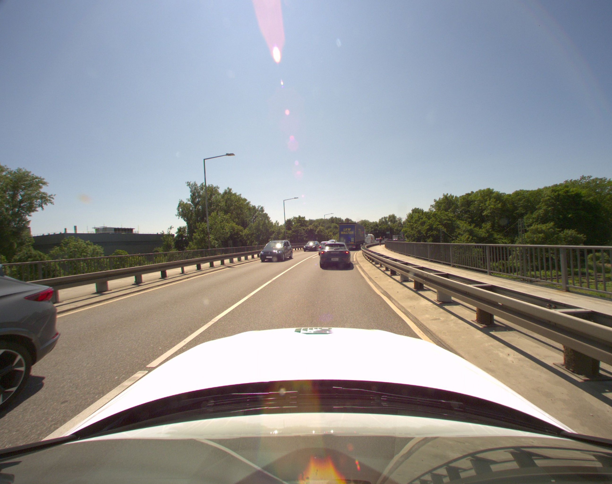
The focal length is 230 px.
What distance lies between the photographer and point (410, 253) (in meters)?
15.6

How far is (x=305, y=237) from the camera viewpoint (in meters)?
61.9

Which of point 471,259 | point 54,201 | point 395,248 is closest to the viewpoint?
point 471,259

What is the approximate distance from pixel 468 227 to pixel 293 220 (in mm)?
49353

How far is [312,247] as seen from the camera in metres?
32.7

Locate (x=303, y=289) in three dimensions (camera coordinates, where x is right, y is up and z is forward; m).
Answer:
(-0.23, -1.56, 7.46)

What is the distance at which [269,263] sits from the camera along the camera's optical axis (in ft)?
54.7

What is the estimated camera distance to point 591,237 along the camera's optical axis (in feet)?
197

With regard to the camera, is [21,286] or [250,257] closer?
[21,286]

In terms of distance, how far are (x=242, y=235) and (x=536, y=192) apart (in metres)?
89.7

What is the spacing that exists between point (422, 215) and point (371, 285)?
7412cm

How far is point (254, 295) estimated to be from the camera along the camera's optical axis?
6.64m

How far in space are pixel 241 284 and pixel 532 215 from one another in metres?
89.3

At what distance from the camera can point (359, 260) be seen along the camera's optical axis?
16.3m

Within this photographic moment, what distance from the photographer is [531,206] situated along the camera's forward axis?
70154mm

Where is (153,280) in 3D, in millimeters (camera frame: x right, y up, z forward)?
(-6579, -1634, 9587)

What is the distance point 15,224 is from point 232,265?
296 ft

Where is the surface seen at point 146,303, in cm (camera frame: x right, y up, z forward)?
(-436, -164, 611)

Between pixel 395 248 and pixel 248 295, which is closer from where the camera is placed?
pixel 248 295

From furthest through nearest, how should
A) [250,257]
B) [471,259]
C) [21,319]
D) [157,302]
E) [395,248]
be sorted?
[250,257], [395,248], [471,259], [157,302], [21,319]

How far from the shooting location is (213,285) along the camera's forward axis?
8.44 metres

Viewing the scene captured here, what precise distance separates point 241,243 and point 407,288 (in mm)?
68420

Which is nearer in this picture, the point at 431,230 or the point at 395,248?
the point at 395,248
